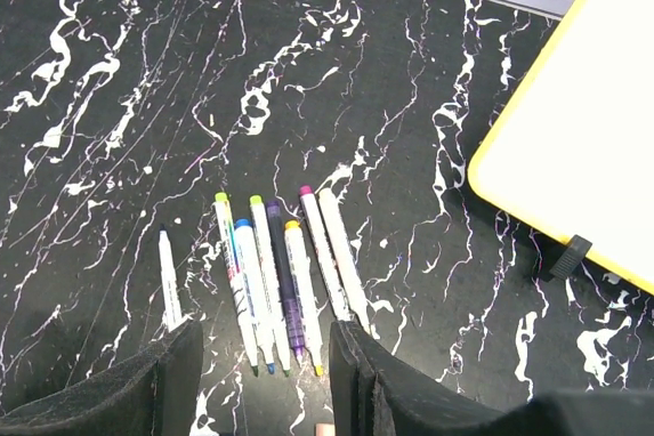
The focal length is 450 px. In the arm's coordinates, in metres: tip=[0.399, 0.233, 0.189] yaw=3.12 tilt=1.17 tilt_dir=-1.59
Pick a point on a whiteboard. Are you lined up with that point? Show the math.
Whiteboard: at (564, 160)
Spot straight below the gripper: (270, 372)
Offset right in the picture ≈ 0.200 m
Offset up in the picture ≈ 0.137 m
Picture right, in the arm's axes = (cos(yaw), sin(yaw)) = (cos(3.12), sin(3.12)) = (-1.000, 0.022)
Picture up, in the arm's axes = (-sin(yaw), cos(yaw)) = (-0.022, -1.000)
Move = offset right × picture right + offset up × picture up = 0.200 × (-1.000, 0.022) + 0.137 × (-0.022, -1.000) = (-0.203, -0.133) m
Goal = tip + move = (0.399, 0.233) + (-0.203, -0.133) = (0.196, 0.100) m
Length of the move = √((-0.203)² + (-0.133)²) = 0.243 m
Lined up (within 0.02 m)? 0.243 ≥ 0.02, so no
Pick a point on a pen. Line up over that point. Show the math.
Pen: at (295, 239)
Spot straight below the gripper: (270, 372)
Offset right in the picture ≈ 0.016 m
Offset up in the picture ≈ 0.093 m
Picture right, in the arm's axes = (cos(yaw), sin(yaw)) = (cos(3.12), sin(3.12)) = (-1.000, 0.022)
Picture up, in the arm's axes = (-sin(yaw), cos(yaw)) = (-0.022, -1.000)
Move = offset right × picture right + offset up × picture up = 0.016 × (-1.000, 0.022) + 0.093 × (-0.022, -1.000) = (-0.018, -0.093) m
Goal = tip + move = (0.399, 0.233) + (-0.018, -0.093) = (0.381, 0.140) m
Length of the move = √((-0.018)² + (-0.093)²) = 0.095 m
Lined up to begin with (within 0.02 m)? 0.095 ≥ 0.02, so no
